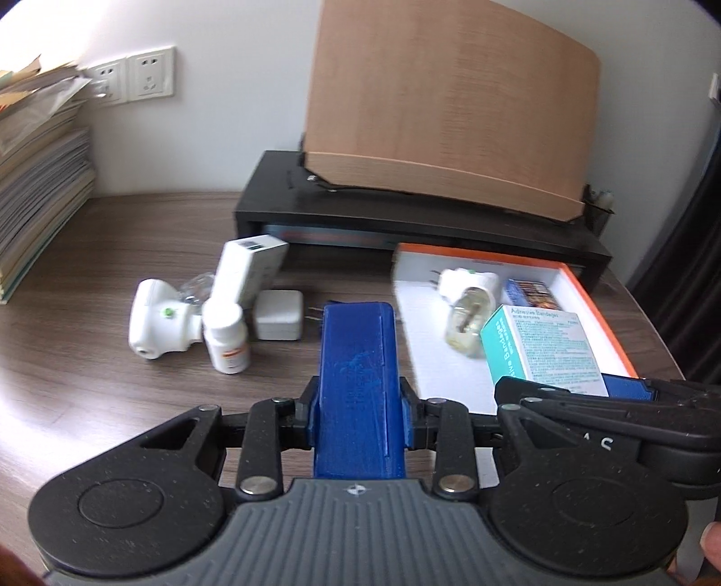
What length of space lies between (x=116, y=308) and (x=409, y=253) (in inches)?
12.58

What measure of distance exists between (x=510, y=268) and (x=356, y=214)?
0.197 m

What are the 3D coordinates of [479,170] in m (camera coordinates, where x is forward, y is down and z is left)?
(0.365, -0.166, -0.147)

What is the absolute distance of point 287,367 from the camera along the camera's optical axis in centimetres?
27.5

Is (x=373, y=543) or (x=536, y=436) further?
(x=536, y=436)

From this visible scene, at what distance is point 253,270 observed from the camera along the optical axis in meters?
0.260

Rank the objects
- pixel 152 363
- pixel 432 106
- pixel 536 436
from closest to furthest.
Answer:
pixel 536 436, pixel 152 363, pixel 432 106

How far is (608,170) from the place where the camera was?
0.494 m

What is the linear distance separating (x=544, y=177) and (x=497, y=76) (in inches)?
5.81

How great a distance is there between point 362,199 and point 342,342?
251 mm

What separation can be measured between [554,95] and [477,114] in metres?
0.125

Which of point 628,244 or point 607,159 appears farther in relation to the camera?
point 628,244

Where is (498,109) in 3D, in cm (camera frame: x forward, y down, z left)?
(32.7, -23.9, -16.9)

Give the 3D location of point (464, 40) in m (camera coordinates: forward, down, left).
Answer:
(0.282, -0.309, -0.123)

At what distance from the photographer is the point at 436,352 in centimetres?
30.6

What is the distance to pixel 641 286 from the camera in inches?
25.67

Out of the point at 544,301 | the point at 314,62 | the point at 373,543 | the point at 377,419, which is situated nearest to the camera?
the point at 373,543

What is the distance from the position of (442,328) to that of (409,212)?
125 millimetres

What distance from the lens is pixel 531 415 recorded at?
0.291 feet

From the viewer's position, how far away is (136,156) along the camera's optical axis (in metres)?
0.427

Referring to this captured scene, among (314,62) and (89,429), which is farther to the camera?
(314,62)

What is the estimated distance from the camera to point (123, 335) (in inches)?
10.46

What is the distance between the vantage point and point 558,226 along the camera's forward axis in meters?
0.396
